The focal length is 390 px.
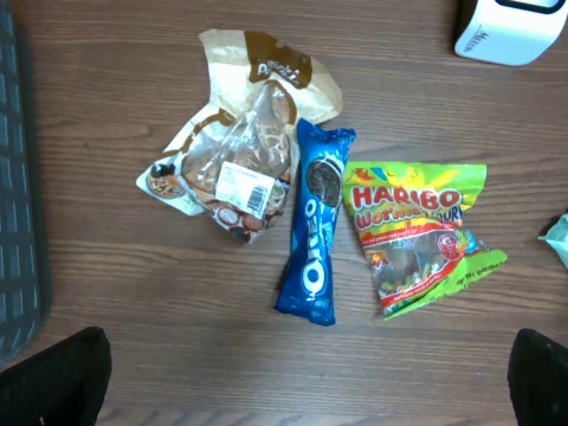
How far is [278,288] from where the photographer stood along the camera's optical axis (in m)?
0.40

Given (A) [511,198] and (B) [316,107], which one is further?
(A) [511,198]

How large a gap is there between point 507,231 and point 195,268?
0.33m

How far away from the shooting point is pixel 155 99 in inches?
16.08

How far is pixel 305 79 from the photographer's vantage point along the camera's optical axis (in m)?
0.36

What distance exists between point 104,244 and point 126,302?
63 millimetres

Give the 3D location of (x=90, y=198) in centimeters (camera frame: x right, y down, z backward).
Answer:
(-19.7, -1.5, -40.1)

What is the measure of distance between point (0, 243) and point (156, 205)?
134mm

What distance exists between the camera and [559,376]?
0.07m

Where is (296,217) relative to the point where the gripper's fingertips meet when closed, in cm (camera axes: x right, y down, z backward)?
(0.8, -3.0, -28.1)

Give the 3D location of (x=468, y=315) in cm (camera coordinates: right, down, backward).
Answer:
(19.5, 10.9, -39.5)

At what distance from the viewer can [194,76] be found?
411 millimetres

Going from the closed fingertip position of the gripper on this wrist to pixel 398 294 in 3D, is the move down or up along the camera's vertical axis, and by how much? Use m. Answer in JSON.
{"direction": "down", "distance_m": 0.047}

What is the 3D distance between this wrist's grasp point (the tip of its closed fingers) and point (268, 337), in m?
0.31

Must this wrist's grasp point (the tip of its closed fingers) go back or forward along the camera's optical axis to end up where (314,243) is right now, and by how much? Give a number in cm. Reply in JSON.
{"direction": "forward", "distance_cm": 26.4}

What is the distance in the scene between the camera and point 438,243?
360mm

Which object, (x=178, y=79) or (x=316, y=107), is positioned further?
(x=178, y=79)

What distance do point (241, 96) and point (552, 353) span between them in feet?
1.20

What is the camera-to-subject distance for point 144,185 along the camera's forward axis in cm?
38.7

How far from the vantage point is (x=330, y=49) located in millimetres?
414

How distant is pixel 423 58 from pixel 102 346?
42.6cm

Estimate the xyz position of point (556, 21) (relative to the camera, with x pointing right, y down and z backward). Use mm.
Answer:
(261, -183, -351)

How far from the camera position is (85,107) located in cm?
40.8

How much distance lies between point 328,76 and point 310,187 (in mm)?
108
